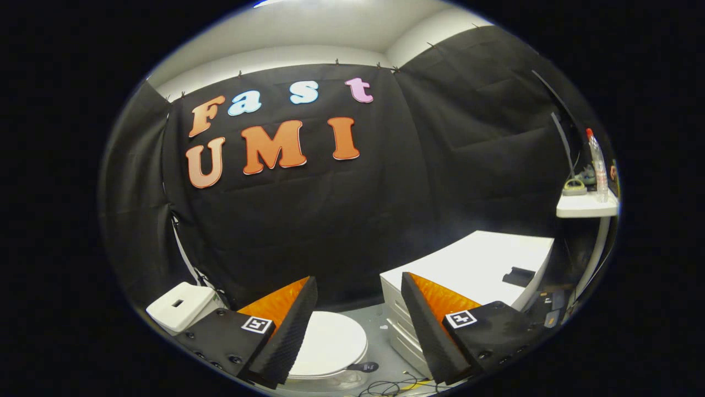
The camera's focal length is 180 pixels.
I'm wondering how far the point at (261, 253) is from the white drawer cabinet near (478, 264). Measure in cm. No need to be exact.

110

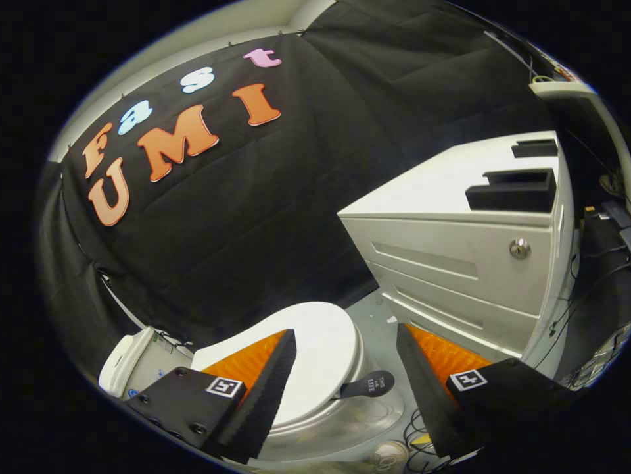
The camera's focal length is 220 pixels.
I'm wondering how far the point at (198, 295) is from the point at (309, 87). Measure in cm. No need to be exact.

137

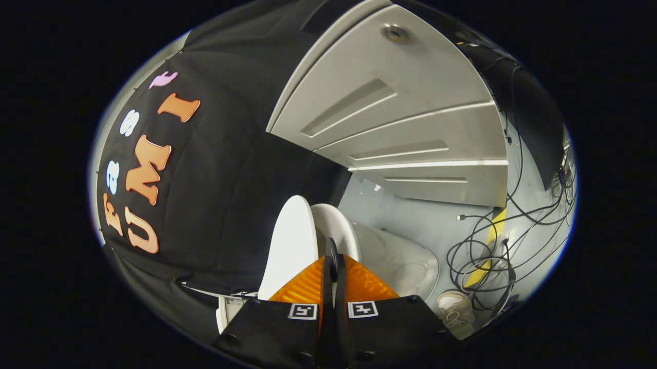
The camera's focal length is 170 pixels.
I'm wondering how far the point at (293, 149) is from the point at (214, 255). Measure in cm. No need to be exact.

100

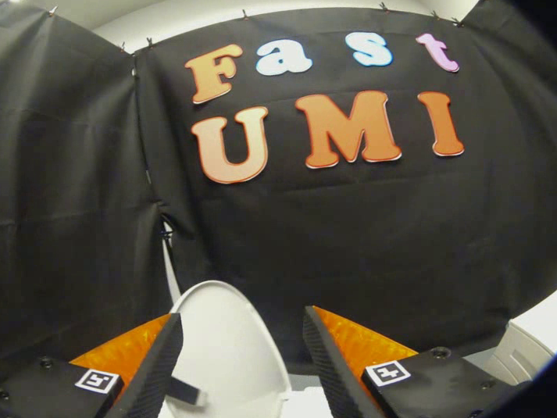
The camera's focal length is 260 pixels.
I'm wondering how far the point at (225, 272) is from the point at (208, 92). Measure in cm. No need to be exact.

95

